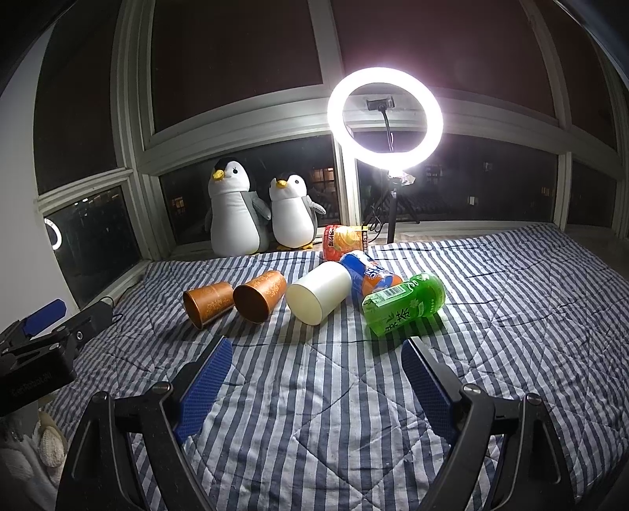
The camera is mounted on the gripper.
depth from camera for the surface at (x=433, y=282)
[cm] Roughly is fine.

33 centimetres

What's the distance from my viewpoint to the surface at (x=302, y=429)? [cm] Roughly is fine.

22 centimetres

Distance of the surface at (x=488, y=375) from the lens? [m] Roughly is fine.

0.23 metres

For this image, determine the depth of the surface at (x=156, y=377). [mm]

289 millimetres

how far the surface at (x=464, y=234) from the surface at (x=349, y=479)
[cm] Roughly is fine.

71 centimetres

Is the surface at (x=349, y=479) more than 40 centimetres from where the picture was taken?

no

